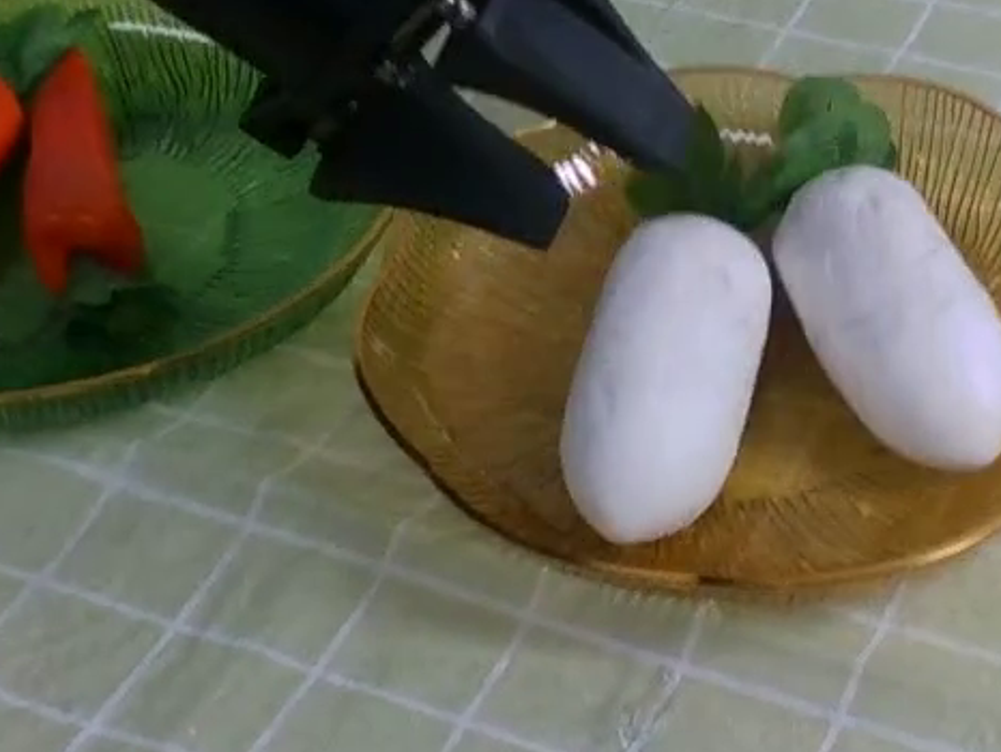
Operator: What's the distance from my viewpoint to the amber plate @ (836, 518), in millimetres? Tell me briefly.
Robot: The amber plate @ (836, 518) is at a depth of 584 millimetres.
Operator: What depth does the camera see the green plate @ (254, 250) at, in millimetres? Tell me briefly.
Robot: The estimated depth of the green plate @ (254, 250) from the camera is 688 millimetres.
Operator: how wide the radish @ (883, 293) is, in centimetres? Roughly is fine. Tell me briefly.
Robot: The estimated width of the radish @ (883, 293) is 5 centimetres.
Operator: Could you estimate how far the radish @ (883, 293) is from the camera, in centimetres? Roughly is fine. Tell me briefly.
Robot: The distance from the camera to the radish @ (883, 293) is 58 centimetres.
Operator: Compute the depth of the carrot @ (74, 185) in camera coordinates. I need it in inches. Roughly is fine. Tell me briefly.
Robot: The depth of the carrot @ (74, 185) is 26 inches.
